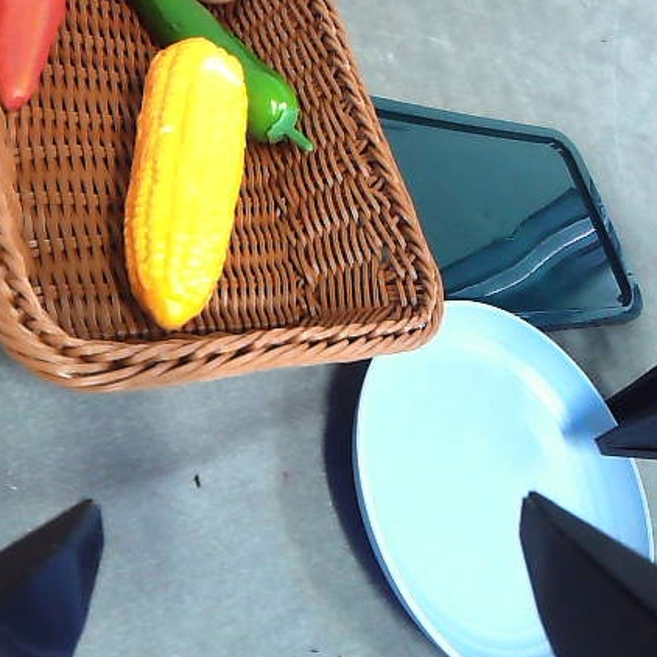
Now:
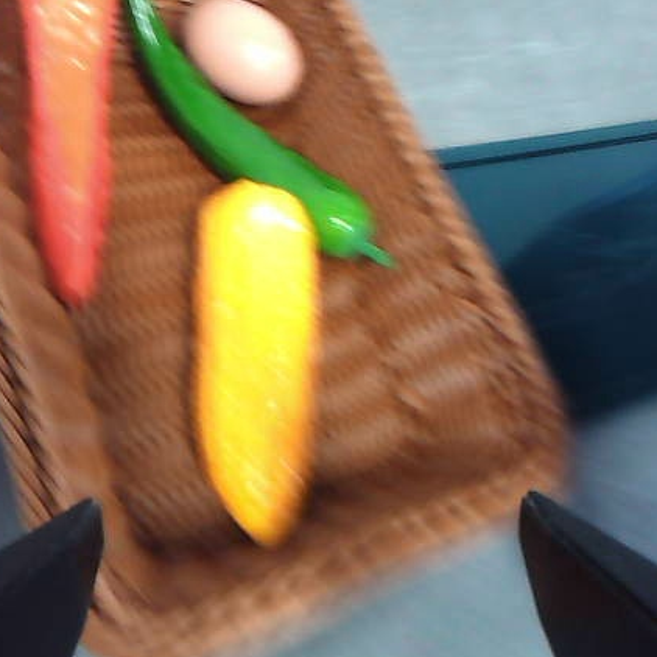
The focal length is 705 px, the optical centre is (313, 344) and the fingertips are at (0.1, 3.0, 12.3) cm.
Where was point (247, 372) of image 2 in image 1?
[183, 187]
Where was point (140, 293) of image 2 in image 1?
[80, 126]
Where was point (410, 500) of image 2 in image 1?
[313, 327]
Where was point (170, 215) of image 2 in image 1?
[115, 69]
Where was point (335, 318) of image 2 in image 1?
[253, 195]
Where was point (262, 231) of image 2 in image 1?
[210, 77]
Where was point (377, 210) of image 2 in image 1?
[307, 108]
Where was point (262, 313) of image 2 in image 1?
[203, 143]
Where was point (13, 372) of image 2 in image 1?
out of view
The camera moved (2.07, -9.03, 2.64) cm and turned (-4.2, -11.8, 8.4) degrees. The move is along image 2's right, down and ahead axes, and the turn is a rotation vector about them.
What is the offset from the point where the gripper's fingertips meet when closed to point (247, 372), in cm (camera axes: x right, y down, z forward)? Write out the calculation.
Match in image 1: (183, 187)
Lens distortion: small
With the camera's turn undone = (183, 187) rotated by (4.2, 11.8, -8.4) degrees = (303, 146)
Shift in y = 146 - 372 = -226 px
Pixels from centre = 146 - 344 = -198 px
Depth = (focal length · move down - pixels from centre · move ahead) / shift = (705 · (-9.03) - (-198) · 2.64) / (-226) = (-6366.15 - (-522.72)) / (-226) = -5843.43 / (-226) = 25.9 cm
Right of the camera = (x - centre x) · depth / focal length = (247 - 313) · 25.9 / 705 = -2.4 cm
Down from the camera = (y - centre y) · depth / focal length = (372 - 344) · 25.9 / 705 = 1.0 cm
From the fingertips = (right, down, depth) - fingertips = (-2.4, 1.0, 25.9) - (0.1, 3.0, 12.3) = (-2.5, -2.0, 13.6) cm
Is that point where the fingertips would close? no
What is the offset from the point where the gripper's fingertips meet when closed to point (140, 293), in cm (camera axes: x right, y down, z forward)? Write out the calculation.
Match in image 1: (80, 126)
Lens distortion: small
With the camera's turn undone = (80, 126) rotated by (4.2, 11.8, -8.4) degrees = (197, 106)
Shift in y = 106 - 293 = -187 px
Pixels from centre = 106 - 344 = -238 px
Depth = (focal length · move down - pixels from centre · move ahead) / shift = (705 · (-9.03) - (-238) · 2.64) / (-187) = (-6366.15 - (-628.32)) / (-187) = -5737.83 / (-187) = 30.7 cm
Right of the camera = (x - centre x) · depth / focal length = (140 - 313) · 30.7 / 705 = -7.5 cm
Down from the camera = (y - centre y) · depth / focal length = (293 - 344) · 30.7 / 705 = -2.2 cm
From the fingertips = (right, down, depth) - fingertips = (-7.5, -2.2, 30.7) - (0.1, 3.0, 12.3) = (-7.6, -5.2, 18.4) cm
Is that point where the fingertips would close? no
